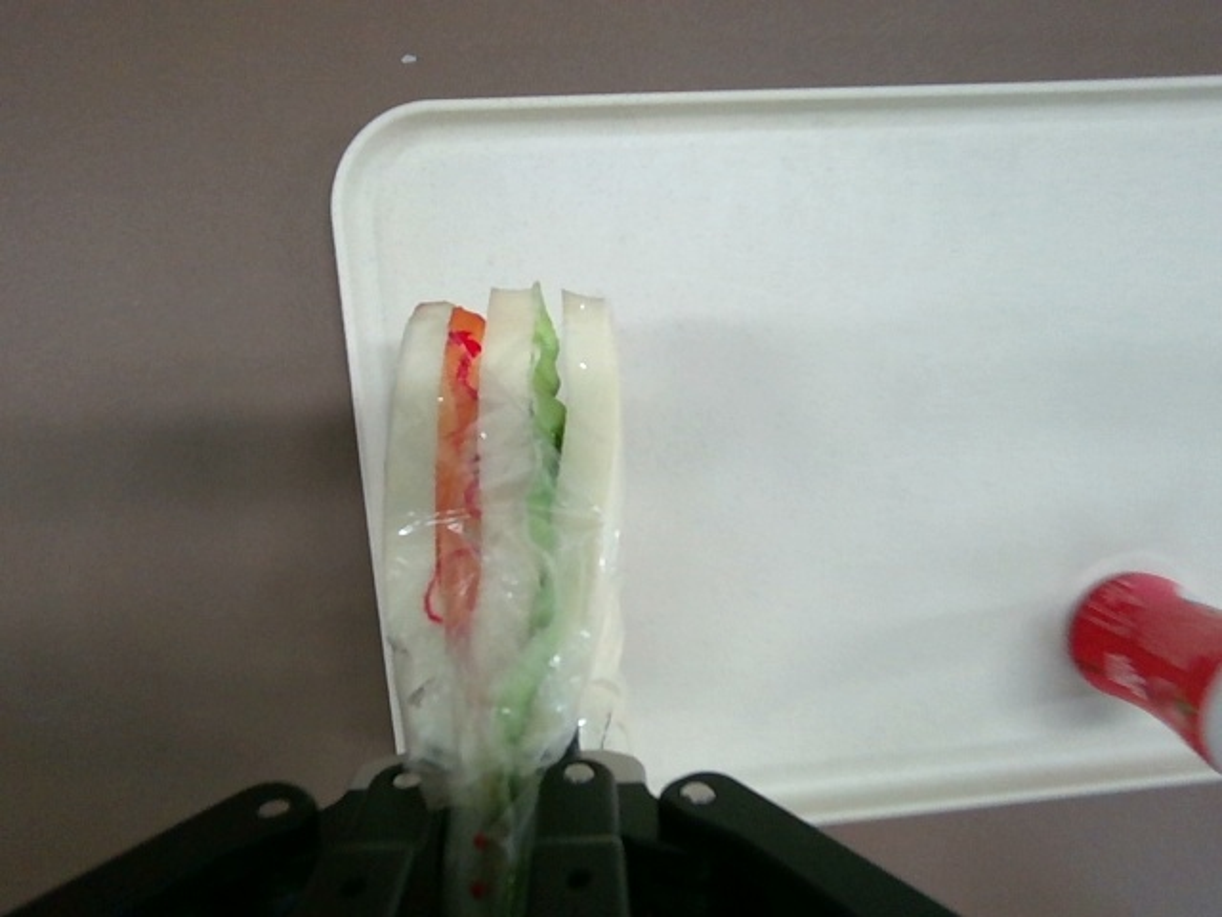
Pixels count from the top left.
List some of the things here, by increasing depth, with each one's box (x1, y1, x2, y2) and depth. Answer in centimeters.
white tray: [334, 78, 1222, 821]; 27.7 cm
red can: [1069, 573, 1222, 770]; 27.8 cm

